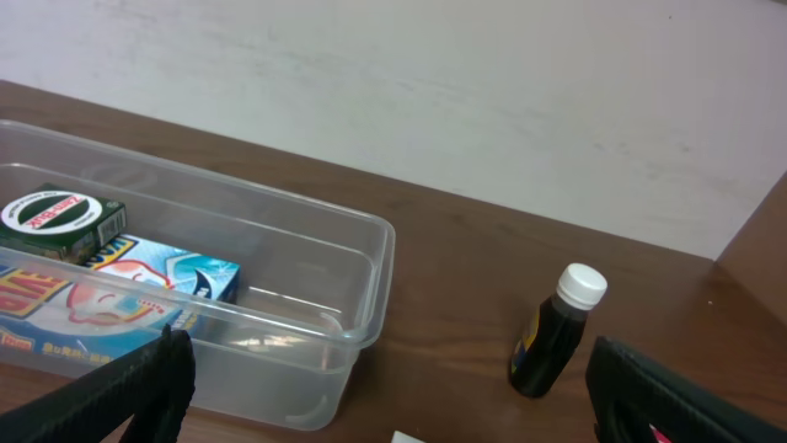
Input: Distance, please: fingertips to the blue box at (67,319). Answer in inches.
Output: Close to 8 in.
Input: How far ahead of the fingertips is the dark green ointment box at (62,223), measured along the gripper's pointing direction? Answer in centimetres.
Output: About 17 cm along the axis.
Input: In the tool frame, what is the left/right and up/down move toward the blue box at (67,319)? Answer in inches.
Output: The sideways and vertical offset from the gripper's axis to the blue box at (67,319) is 7 in left and 3 in down.
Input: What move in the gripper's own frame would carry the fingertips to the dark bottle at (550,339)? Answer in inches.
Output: In the end effector's own frame, reaching the dark bottle at (550,339) takes a move of 5 in right, 5 in down and 6 in forward.
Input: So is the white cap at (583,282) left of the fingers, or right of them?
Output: Right!
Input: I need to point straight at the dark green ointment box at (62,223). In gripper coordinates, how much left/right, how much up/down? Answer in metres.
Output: The gripper should go 0.23 m left and 0.04 m down.
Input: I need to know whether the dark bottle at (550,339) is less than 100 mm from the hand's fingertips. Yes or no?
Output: no
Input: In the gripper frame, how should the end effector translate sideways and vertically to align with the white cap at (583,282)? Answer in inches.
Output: The alignment correction needed for the white cap at (583,282) in the gripper's own frame is 5 in right and 3 in down.
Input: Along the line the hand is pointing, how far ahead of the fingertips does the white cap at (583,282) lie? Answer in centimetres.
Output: It's 16 cm.
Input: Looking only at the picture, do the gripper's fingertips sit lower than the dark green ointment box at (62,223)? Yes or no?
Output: Yes.
